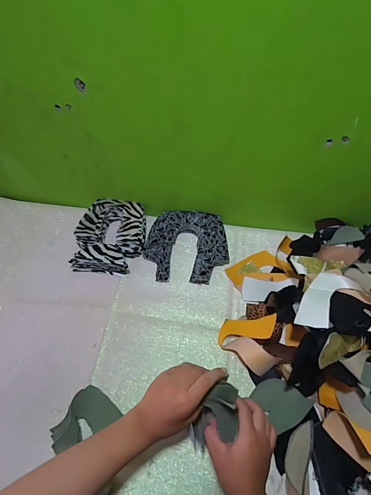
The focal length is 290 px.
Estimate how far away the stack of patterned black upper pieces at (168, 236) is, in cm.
69.8
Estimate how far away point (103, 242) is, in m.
0.690
